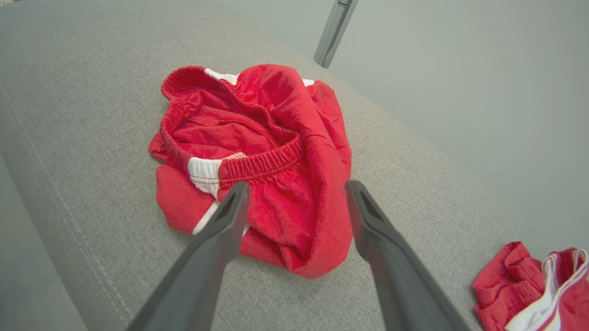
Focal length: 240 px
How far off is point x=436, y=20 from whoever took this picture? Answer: Estimated at 582 mm.
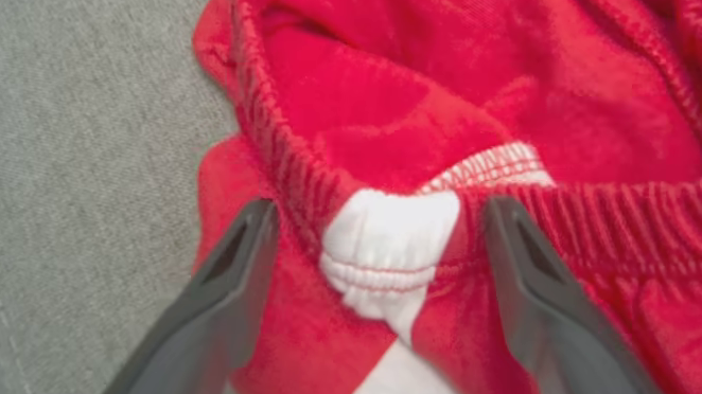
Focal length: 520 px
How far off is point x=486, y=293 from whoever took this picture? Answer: Estimated at 102 mm.
